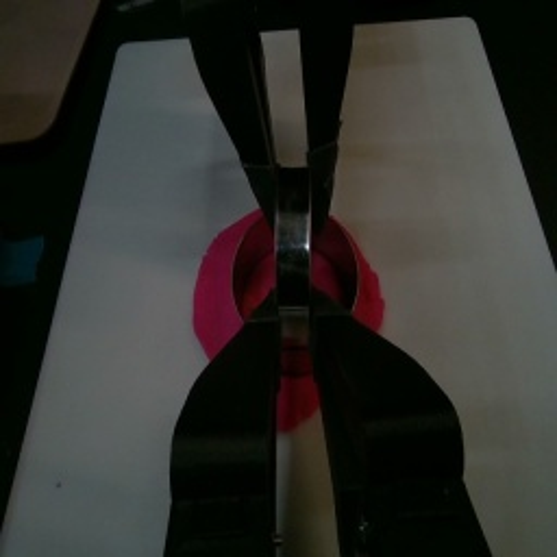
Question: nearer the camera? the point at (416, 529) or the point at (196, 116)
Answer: the point at (416, 529)

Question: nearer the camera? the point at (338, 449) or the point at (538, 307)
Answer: the point at (338, 449)

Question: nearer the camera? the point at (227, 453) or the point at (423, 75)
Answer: the point at (227, 453)

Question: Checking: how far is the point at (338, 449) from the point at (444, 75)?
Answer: 17.2 cm

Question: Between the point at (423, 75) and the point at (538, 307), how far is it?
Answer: 11.3 cm

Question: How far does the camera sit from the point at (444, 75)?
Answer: 19.4 cm

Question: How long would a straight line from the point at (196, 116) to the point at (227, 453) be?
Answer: 17.0 cm

